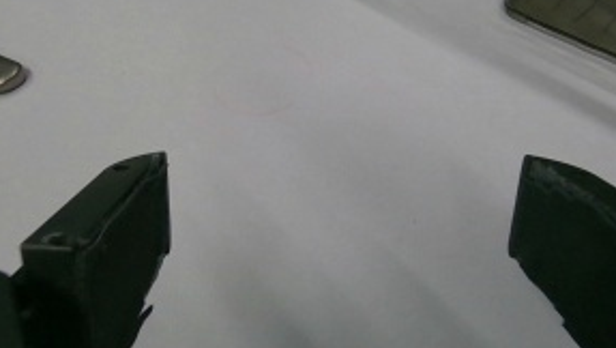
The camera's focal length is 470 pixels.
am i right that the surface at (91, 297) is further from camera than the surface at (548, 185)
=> No.
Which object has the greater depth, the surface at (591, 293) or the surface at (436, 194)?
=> The surface at (436, 194) sits farther back.
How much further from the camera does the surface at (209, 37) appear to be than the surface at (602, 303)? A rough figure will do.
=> Roughly 12 centimetres.
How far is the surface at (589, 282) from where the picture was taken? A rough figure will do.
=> The depth is 8 centimetres.
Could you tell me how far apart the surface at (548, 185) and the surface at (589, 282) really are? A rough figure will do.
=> ~2 centimetres
